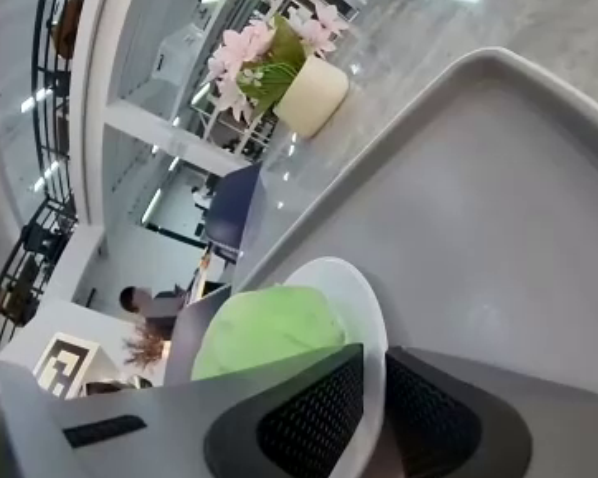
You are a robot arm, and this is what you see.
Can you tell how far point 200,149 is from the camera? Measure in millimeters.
about 2943 mm
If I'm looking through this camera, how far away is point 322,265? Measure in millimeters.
about 145 mm
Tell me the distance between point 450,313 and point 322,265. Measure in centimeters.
about 7.5 cm
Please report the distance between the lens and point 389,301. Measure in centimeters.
about 12.6 cm
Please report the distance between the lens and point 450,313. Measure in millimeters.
about 91 mm
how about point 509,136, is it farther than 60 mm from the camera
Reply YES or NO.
YES
